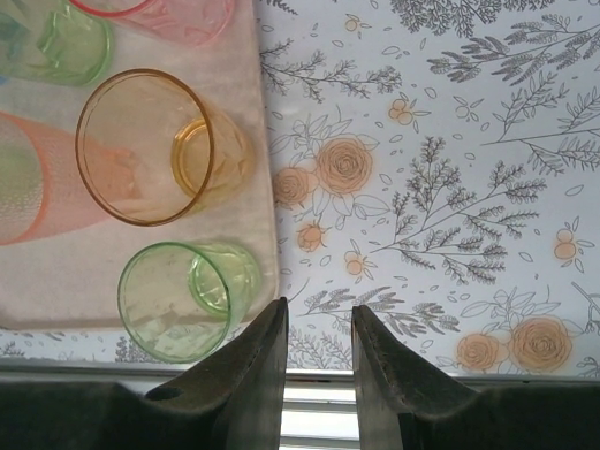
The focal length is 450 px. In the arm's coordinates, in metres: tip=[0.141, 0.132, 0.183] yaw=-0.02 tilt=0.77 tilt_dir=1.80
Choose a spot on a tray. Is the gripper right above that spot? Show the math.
Tray: at (54, 283)
Going straight down, the gripper lands at: (380, 252)
Error right in the image ≈ -0.266 m
Error up in the image ≈ -0.033 m
Image right, in the arm's axes = (cos(yaw), sin(yaw)) = (cos(-0.02), sin(-0.02)) = (1.000, -0.020)
Image up, in the arm's axes = (-sin(yaw), cos(yaw)) = (0.020, 1.000)
Move = error right · image right + error up · image up = -0.266 · (1.000, -0.020) + (-0.033) · (0.020, 1.000) = (-0.267, -0.028) m
New position = tip + move = (0.141, 0.132) + (-0.267, -0.028) = (-0.126, 0.104) m
Length of the move = √((-0.267)² + (-0.028)²) = 0.268 m
Lined up (within 0.02 m)? 0.268 ≥ 0.02, so no
